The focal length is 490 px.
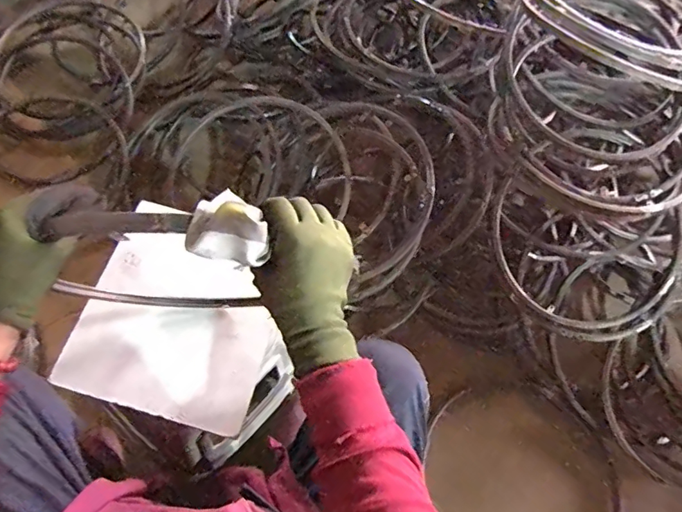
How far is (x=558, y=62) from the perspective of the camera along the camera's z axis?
45.08 inches

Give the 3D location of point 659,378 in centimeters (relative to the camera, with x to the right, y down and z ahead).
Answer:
(67.5, 26.1, 109.7)

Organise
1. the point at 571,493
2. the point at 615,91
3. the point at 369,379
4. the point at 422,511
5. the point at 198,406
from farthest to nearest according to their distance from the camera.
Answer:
1. the point at 615,91
2. the point at 571,493
3. the point at 198,406
4. the point at 369,379
5. the point at 422,511

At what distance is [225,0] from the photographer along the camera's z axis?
1437 millimetres

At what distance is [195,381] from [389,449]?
434 millimetres

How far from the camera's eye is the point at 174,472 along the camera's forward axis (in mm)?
827

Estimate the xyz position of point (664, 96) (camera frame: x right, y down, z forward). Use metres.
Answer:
(0.693, -0.342, 1.110)

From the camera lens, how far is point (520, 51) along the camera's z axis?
1118mm

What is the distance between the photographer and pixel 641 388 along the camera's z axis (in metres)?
1.113

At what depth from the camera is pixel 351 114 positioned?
3.667 ft

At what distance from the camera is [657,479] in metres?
1.011

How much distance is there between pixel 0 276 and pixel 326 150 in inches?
33.95

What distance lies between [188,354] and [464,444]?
628 millimetres

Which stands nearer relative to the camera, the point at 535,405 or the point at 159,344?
the point at 159,344

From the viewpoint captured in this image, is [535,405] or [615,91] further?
[615,91]

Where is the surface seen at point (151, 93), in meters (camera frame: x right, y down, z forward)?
(-0.522, -0.446, 1.313)

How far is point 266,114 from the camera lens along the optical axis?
118.8 centimetres

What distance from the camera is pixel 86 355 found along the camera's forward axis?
0.700m

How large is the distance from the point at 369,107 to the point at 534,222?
1.437 feet

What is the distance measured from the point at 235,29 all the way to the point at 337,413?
1.248 meters

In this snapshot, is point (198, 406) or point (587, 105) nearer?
point (198, 406)

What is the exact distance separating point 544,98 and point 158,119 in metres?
0.929

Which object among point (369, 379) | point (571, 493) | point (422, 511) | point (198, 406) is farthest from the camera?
point (571, 493)
